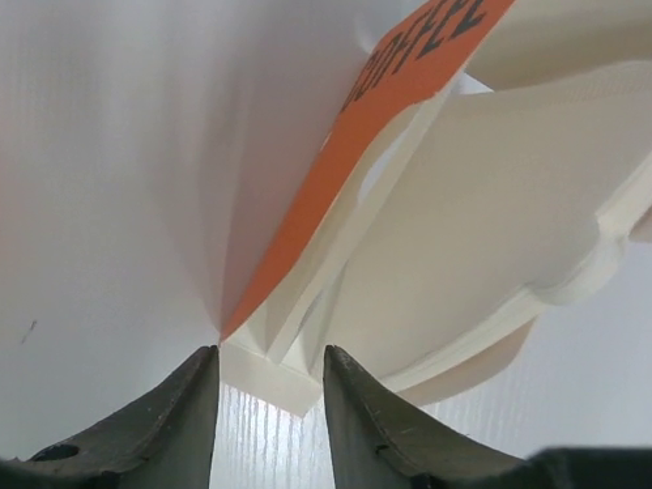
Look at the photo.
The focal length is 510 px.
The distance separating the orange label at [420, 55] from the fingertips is 9 cm.
